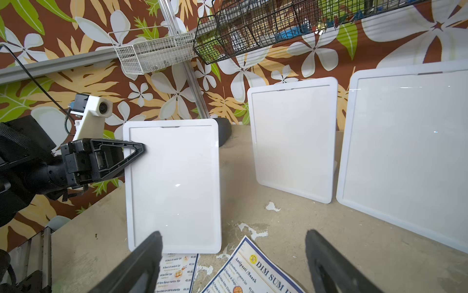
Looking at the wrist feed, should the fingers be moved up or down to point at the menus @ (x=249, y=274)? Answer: Down
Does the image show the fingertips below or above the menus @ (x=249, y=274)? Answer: Above
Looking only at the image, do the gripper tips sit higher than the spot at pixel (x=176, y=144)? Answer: No
